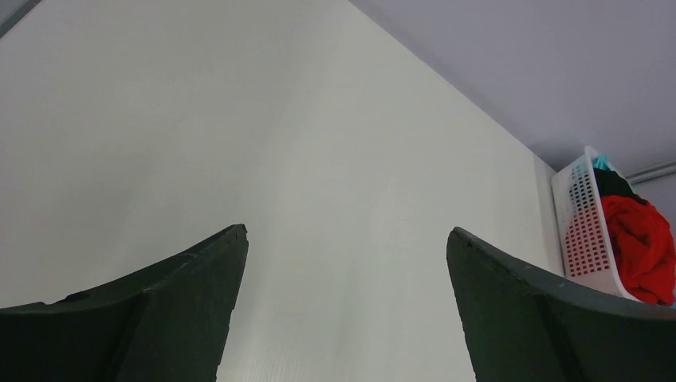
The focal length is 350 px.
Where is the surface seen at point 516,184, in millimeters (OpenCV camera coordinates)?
(369, -14, 731)

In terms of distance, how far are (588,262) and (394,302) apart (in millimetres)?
489

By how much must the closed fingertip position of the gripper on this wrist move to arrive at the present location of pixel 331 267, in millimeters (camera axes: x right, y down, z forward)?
(-15, 68, 248)

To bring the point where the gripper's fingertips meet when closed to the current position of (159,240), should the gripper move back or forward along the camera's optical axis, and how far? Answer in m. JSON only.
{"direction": "forward", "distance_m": 0.154}

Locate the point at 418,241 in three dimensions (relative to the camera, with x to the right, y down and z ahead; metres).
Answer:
(0.107, 0.073, 0.495)

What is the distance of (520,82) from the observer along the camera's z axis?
702mm

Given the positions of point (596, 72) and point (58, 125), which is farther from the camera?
point (596, 72)

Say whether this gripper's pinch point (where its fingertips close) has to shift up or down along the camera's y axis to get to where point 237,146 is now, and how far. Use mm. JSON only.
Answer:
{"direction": "up", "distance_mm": 69}

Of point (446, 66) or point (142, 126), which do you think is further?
point (446, 66)

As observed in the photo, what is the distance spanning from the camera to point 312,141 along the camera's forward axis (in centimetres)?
44.4

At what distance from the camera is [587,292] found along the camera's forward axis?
0.266 ft

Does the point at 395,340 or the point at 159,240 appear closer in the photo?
the point at 159,240

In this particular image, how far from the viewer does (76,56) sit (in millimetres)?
317

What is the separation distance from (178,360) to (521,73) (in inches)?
30.32

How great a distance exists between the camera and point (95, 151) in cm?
29.9

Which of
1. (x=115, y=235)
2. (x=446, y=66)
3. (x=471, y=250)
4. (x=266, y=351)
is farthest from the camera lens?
(x=446, y=66)

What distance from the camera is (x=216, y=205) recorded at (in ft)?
1.131

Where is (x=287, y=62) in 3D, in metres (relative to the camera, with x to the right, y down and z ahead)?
(-0.077, -0.175, 0.468)

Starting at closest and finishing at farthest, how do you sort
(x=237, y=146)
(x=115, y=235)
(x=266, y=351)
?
(x=115, y=235) → (x=266, y=351) → (x=237, y=146)

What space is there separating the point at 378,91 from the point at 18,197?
1.505ft

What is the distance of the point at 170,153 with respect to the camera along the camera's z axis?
1.100 ft

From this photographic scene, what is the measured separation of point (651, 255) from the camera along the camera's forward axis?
63.2cm

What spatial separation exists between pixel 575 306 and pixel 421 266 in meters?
0.428

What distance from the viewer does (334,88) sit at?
50.3 centimetres

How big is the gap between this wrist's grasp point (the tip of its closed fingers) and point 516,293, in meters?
0.076

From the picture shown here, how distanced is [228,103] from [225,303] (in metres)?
0.315

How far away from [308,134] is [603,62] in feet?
1.931
